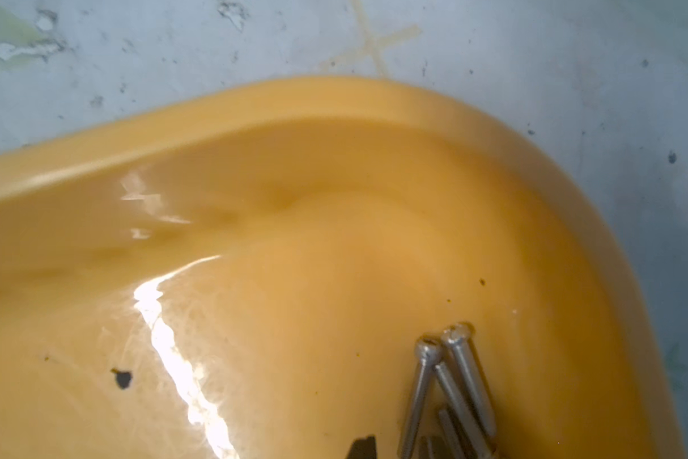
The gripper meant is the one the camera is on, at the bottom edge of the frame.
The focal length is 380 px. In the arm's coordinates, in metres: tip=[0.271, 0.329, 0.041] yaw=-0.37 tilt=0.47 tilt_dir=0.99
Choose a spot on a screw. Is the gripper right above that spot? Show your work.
Screw: at (429, 352)
Where the gripper would land: (382, 407)
Offset right in the picture: about 0.015 m
Offset up in the picture: about 0.017 m
Picture right, in the arm's axes = (cos(yaw), sin(yaw)) = (cos(-0.37), sin(-0.37)) = (0.932, -0.362)
Picture up, in the arm's axes = (-sin(yaw), cos(yaw)) = (0.362, 0.932)
Move = offset right * picture right + offset up * picture up = 0.015 * (0.932, -0.362) + 0.017 * (0.362, 0.932) = (0.020, 0.010) m
New position = tip + move = (0.271, 0.329) + (0.020, 0.010) = (0.291, 0.339) m
Length of the move = sqrt(0.020^2 + 0.010^2) = 0.022 m
Lined up (within 0.02 m)? 0.022 >= 0.02, so no
